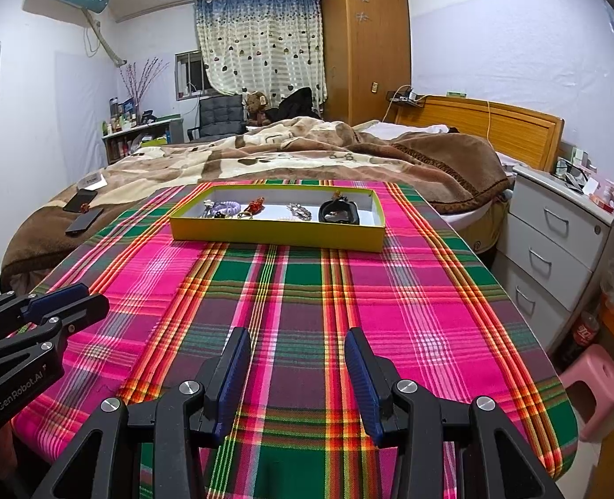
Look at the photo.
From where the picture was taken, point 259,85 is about 2.39m away.
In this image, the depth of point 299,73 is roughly 2.40m.
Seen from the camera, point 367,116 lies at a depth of 1.99m.
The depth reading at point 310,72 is 2.38m.
